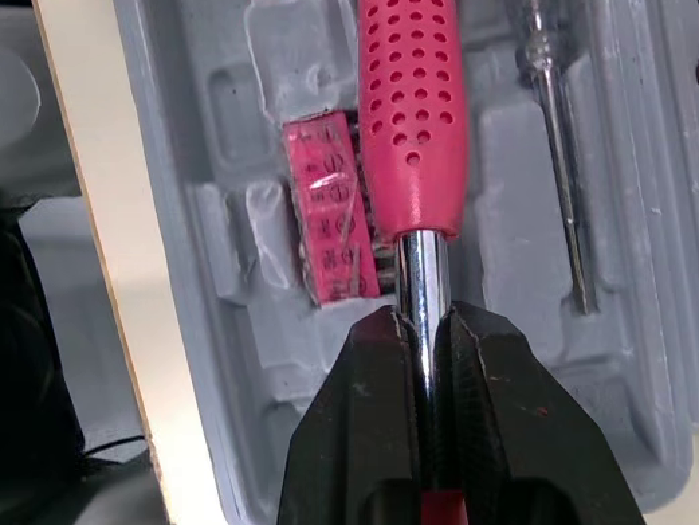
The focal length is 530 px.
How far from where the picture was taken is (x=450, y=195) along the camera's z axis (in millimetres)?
101

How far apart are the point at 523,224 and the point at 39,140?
0.229 meters

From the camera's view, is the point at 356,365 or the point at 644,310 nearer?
the point at 356,365

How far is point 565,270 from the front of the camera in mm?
122

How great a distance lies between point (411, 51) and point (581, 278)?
0.212 feet

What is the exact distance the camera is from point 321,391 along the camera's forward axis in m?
0.071

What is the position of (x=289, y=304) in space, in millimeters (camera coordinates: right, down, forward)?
(-16, 11, 138)

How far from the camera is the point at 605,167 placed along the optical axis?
0.390 ft

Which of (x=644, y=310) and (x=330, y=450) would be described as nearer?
(x=330, y=450)

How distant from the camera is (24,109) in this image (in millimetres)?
246

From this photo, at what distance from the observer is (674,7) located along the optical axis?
0.112m

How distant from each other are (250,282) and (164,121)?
0.046 metres

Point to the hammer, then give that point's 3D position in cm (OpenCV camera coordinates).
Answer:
(411,102), at (1.2, -3.2, 10.4)

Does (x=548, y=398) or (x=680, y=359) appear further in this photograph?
(x=680, y=359)

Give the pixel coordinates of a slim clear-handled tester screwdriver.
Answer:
[557, 130]

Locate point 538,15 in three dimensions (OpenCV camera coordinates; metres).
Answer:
(0.045, -0.059, 0.124)

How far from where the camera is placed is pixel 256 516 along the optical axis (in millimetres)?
138

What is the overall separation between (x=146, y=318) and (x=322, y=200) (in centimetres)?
6.9

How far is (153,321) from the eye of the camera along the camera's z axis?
15.9 centimetres

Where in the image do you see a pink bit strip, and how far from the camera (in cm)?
(329, 211), 13.0 cm
